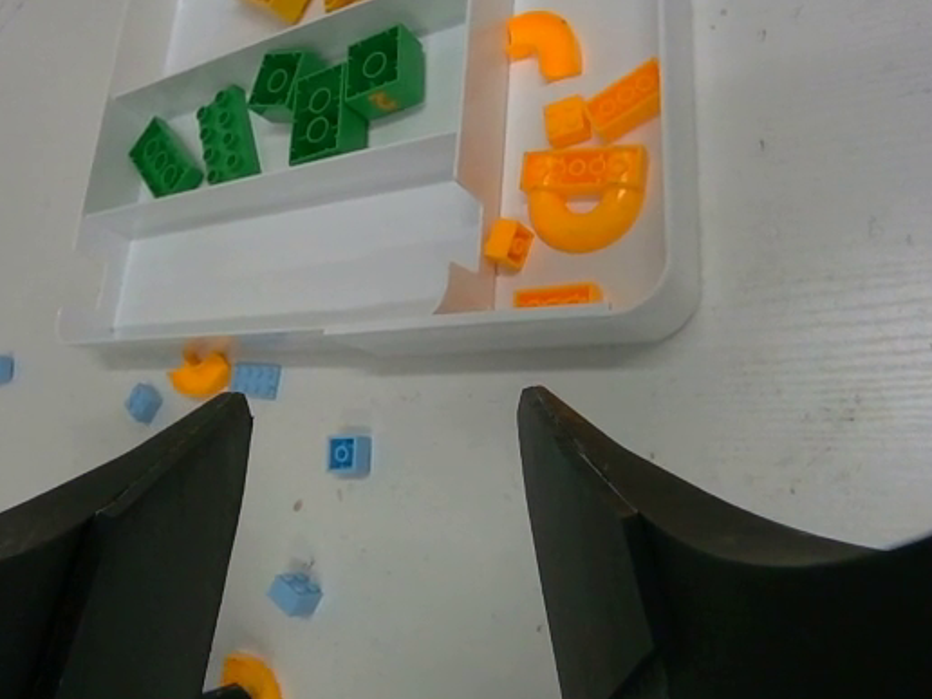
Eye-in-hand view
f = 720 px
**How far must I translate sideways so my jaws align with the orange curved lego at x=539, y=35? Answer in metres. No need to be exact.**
Right: 0.06 m.

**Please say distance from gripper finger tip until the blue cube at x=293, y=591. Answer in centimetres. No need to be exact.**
18 cm.

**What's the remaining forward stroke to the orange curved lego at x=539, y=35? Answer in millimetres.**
199 mm.

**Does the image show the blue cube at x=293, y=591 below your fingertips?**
Yes.

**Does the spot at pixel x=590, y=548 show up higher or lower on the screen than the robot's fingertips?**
Lower.

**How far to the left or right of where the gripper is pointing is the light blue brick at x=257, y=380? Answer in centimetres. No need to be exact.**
Left: 7 cm.

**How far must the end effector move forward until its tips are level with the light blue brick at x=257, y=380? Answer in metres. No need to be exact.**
0.12 m.

